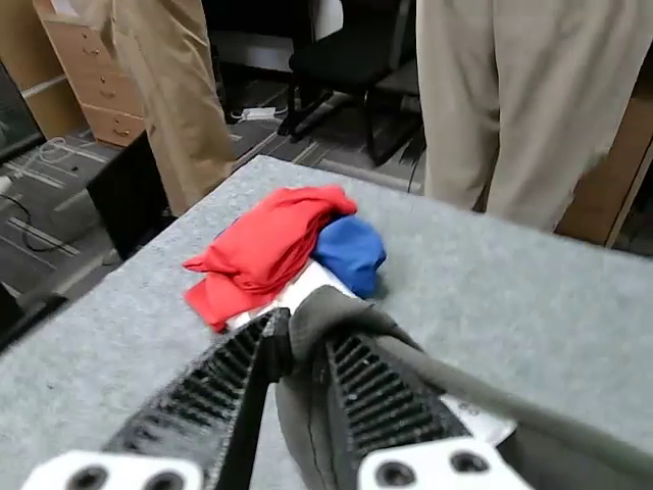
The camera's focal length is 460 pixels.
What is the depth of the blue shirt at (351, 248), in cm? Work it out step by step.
Real span ≈ 8.0 cm
Endpoints: (325, 226), (377, 271)
Span in pixels = √((377 − 325)² + (271 − 226)²) = 69 px
Depth = focal length × real span / span in pixels = 460 × 8.0 / 69 = 53.3 cm
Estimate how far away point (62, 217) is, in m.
1.916
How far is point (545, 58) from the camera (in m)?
0.661
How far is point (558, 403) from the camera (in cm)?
40.3
